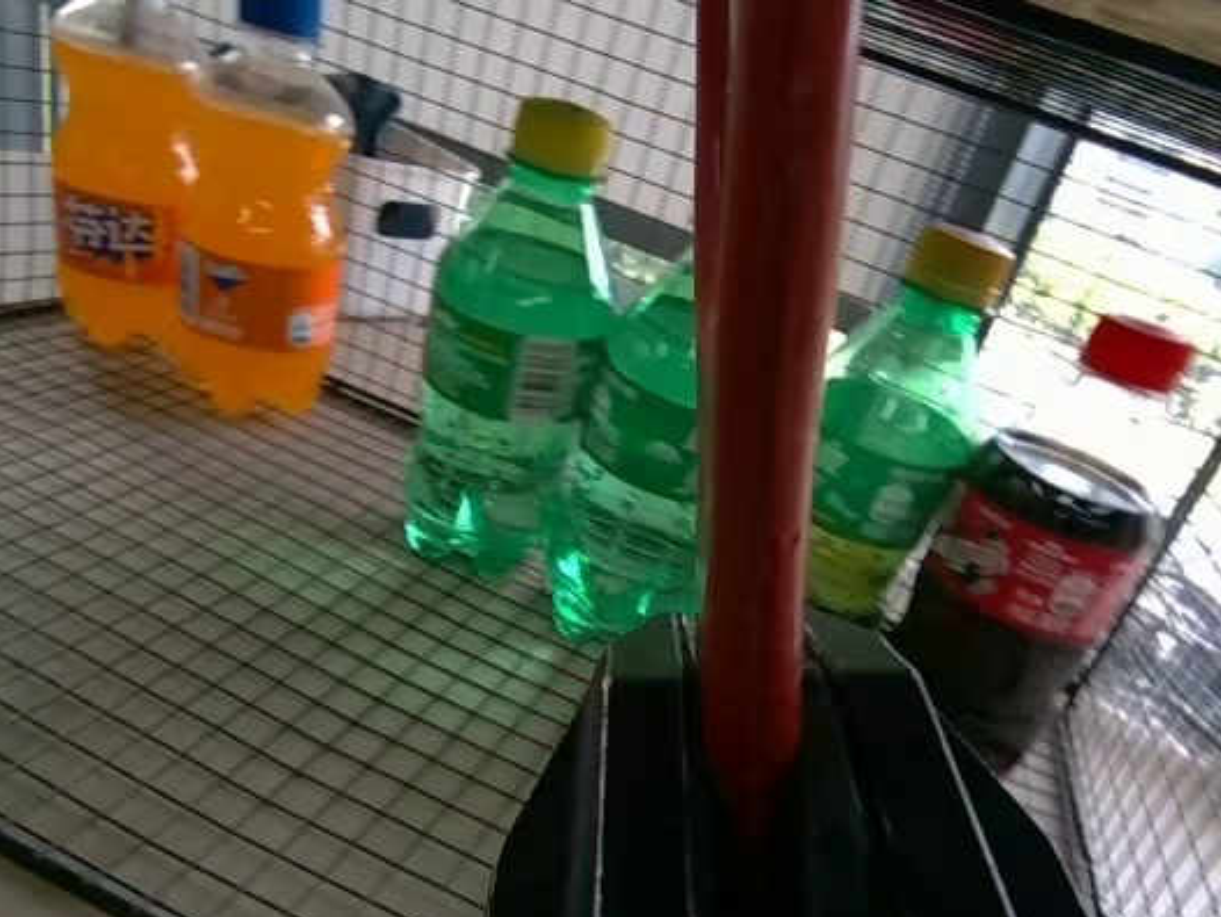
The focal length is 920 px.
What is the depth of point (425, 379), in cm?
30.7
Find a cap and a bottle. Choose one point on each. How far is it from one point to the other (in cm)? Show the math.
Cap: pixel (560, 138), depth ≈ 28.2 cm
Bottle: pixel (518, 323), depth ≈ 28.7 cm
Gap in the image plane ≈ 5.8 cm
Depth gap = 28.7 − 28.2 = 0.5 cm
Distance = √(gap in the image plane² + depth gap²) = √(5.8² + 0.5²) = 5.8 cm
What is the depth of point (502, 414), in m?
0.30
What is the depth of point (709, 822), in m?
0.06
